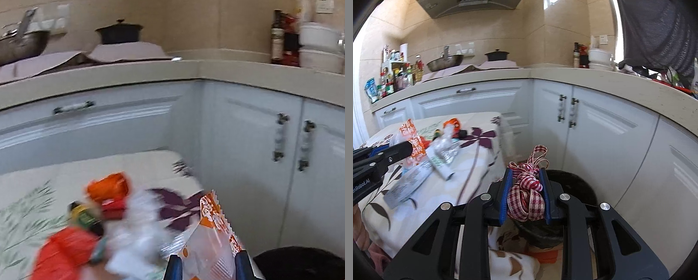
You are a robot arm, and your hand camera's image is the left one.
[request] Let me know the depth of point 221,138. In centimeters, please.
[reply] Looks like 82.7 cm.
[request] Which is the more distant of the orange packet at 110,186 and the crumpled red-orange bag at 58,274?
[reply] The orange packet is the more distant one.
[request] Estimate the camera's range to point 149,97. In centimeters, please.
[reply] Approximately 80.3 cm.
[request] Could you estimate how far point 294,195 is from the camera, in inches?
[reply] I'd estimate 23.1 in.
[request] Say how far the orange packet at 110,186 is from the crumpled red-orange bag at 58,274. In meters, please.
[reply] Roughly 0.154 m.
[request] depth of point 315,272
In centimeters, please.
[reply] Looks like 44.5 cm.
